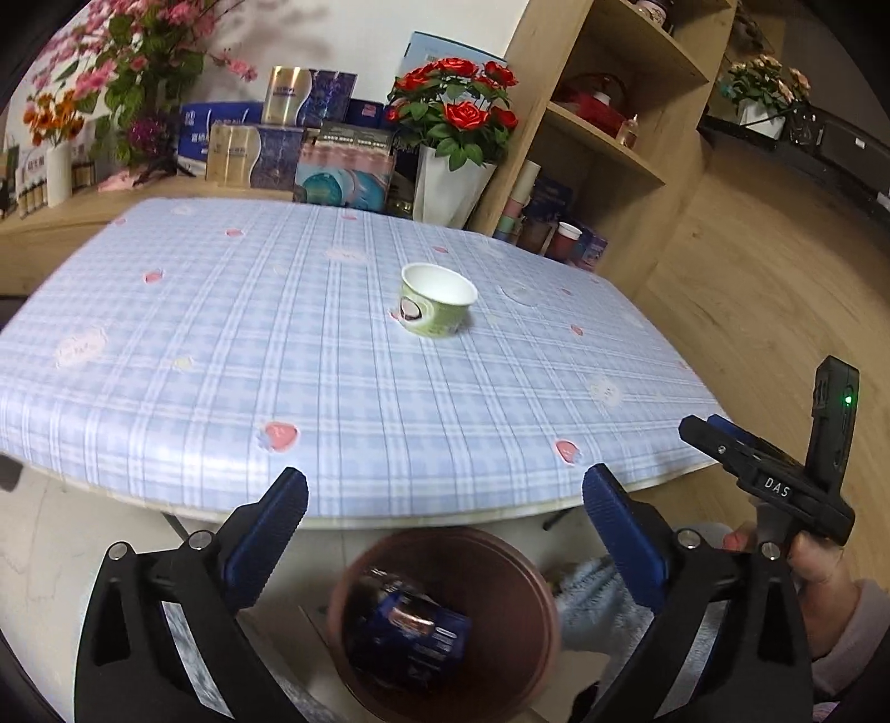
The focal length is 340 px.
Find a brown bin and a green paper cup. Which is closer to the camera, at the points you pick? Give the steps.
Brown bin: at (465, 568), depth ~ 43.1 cm
Green paper cup: at (431, 302), depth ~ 33.7 cm
Comparison: 33.7 < 43.1
Answer: green paper cup
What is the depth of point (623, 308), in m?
0.722
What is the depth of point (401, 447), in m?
0.255
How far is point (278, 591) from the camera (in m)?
0.477
